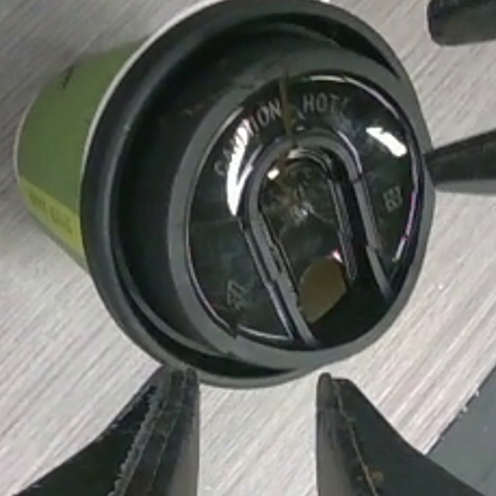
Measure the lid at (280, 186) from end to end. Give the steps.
Real size ≈ 6.9 cm
Edges: (224, 357), (329, 40)
Size in pixels = √((329 - 224)² + (357 - 40)²) = 334 px
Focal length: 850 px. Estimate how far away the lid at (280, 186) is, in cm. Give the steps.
Distance = focal length × real size / size in pixels = 850 × 6.9 / 334 = 17.6 cm
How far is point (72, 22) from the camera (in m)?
0.271
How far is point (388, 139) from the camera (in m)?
0.190
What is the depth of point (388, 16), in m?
0.335
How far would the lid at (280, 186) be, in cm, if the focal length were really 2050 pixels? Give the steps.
Distance = focal length × real size / size in pixels = 2050 × 6.9 / 334 = 42.4 cm
